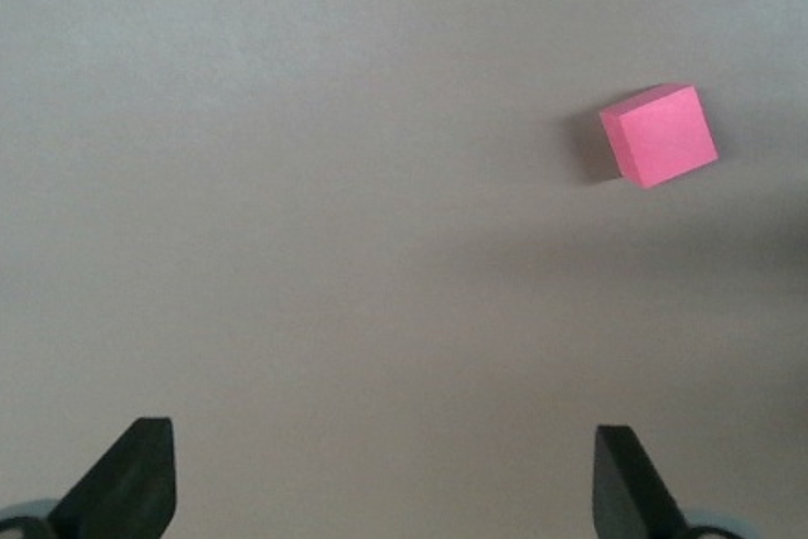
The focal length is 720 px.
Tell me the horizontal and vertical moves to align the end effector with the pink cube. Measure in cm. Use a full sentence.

Lining up the fingers on the pink cube means moving them 18.0 cm to the right and 7.3 cm up.

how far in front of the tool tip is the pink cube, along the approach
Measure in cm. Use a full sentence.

The axial distance from the jaws to the pink cube is 37.4 cm.

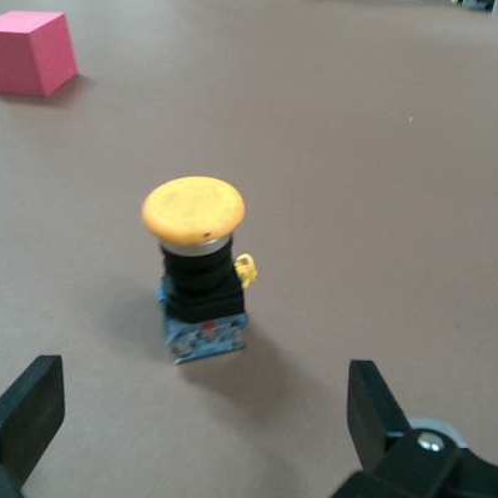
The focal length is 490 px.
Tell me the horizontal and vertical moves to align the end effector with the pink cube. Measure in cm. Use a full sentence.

Lining up the fingers on the pink cube means moving them 17.2 cm to the left and 17.5 cm up.

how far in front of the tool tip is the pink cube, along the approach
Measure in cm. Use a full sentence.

The axial distance from the jaws to the pink cube is 26.3 cm.

